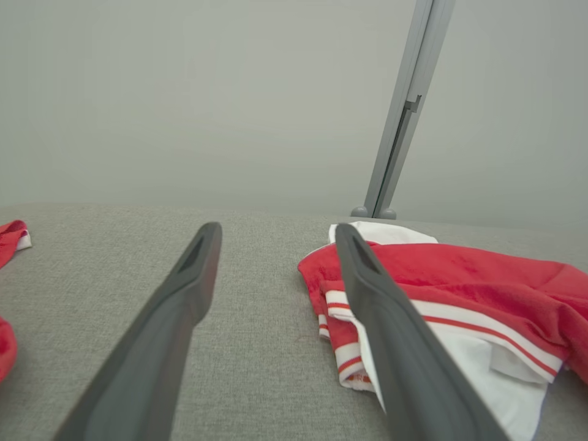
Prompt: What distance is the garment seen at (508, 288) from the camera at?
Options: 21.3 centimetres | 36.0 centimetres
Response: 21.3 centimetres

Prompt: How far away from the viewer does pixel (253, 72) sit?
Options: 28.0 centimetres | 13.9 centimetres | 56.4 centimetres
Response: 56.4 centimetres

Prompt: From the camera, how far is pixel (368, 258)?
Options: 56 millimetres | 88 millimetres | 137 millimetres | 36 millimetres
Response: 88 millimetres

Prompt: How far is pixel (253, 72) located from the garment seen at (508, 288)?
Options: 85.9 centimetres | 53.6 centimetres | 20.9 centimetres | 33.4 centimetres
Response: 53.6 centimetres

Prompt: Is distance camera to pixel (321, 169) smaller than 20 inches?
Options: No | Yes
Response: No

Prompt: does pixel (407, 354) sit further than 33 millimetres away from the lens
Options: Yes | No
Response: Yes

